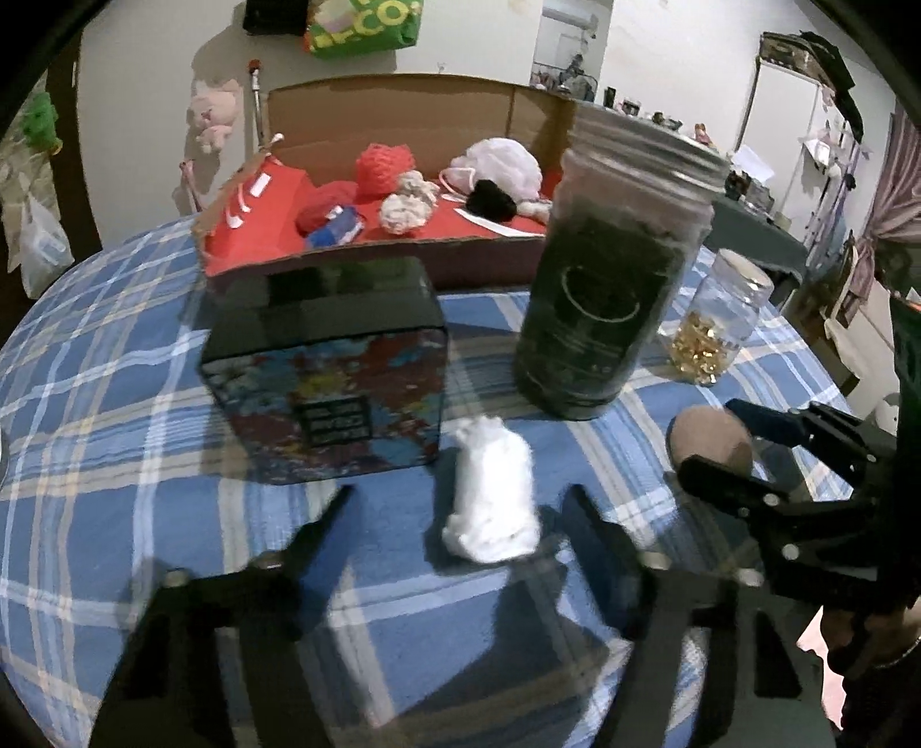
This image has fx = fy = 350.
Does hugging the right side of the frame give less or more clearance from the dark jar near x=611, y=277 than hugging the left side?
A. less B. more
-> A. less
Suppose the dark jar near x=611, y=277 gets flicked horizontally so it crosses the whole picture before leaving. Does it go left or right?
A. right B. left
-> B. left
